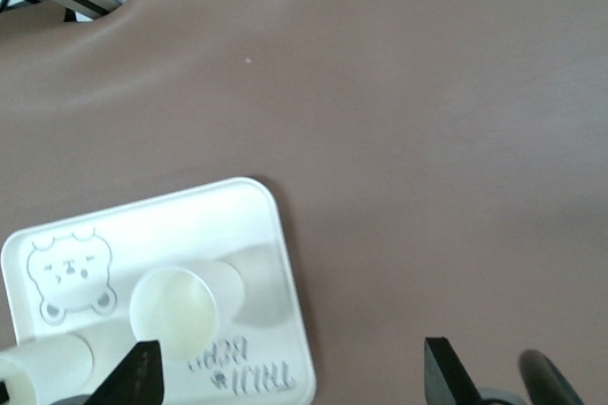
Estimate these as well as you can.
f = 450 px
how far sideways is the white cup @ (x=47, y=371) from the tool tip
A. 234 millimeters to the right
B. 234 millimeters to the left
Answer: B. 234 millimeters to the left
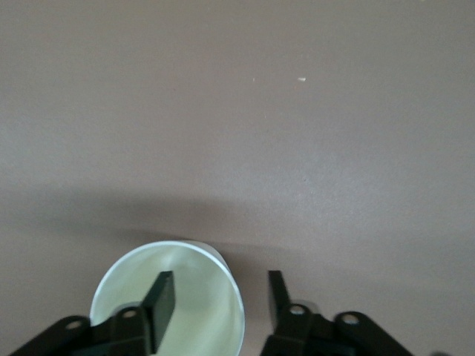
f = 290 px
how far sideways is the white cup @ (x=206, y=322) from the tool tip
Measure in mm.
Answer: 12 millimeters to the left.
